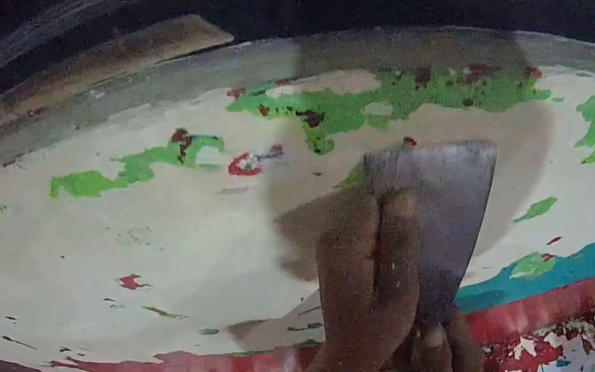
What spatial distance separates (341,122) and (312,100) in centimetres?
2.0

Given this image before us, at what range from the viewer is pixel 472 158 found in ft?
0.567

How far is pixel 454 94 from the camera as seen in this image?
0.147 m

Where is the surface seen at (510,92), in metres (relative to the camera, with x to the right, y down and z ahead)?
(0.102, -0.049, 0.145)

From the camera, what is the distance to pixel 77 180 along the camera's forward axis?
0.532 feet

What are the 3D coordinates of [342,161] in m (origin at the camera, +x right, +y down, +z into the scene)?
(0.023, -0.013, 0.180)

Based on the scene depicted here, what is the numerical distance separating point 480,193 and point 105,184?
0.671ft

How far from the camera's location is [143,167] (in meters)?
0.163

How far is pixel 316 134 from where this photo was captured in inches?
6.45

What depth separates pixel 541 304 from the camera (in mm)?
1193

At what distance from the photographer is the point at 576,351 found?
1065mm

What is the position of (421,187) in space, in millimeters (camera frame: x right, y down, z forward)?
(65, 0, 179)

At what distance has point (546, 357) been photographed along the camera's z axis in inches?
42.47

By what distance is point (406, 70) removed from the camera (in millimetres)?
138
